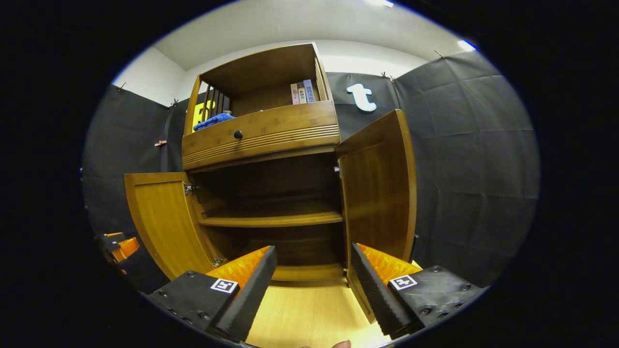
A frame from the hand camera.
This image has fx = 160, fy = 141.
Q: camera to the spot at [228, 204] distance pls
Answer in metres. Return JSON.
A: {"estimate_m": 0.730}
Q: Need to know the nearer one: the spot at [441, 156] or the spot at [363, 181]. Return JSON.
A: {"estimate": "spot at [363, 181]"}
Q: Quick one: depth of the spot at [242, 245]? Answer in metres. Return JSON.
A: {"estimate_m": 0.757}
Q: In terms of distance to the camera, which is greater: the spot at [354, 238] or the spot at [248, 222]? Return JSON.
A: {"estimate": "spot at [248, 222]"}
